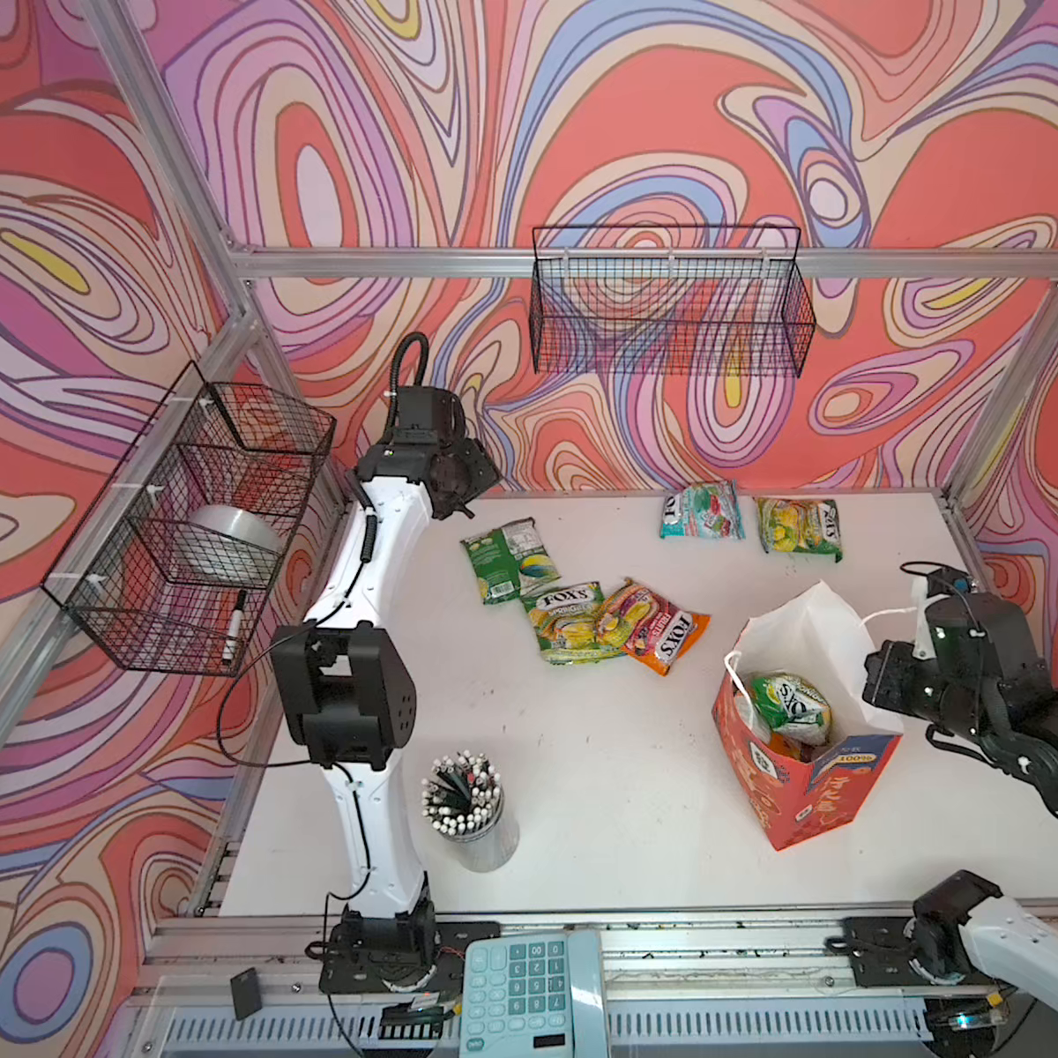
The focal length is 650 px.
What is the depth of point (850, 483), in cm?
128.0
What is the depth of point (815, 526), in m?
1.143
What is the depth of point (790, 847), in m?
0.824
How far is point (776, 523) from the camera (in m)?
1.146
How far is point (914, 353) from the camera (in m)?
1.058
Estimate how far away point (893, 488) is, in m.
1.284
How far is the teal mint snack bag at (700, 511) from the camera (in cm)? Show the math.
Edge pixels: (658, 511), (741, 511)
True size: about 15.6 cm
Size in the image = 741 - 658 = 83 px
Depth = focal length * true size / size in the image = 650 * 15.6 / 83 = 122.2 cm
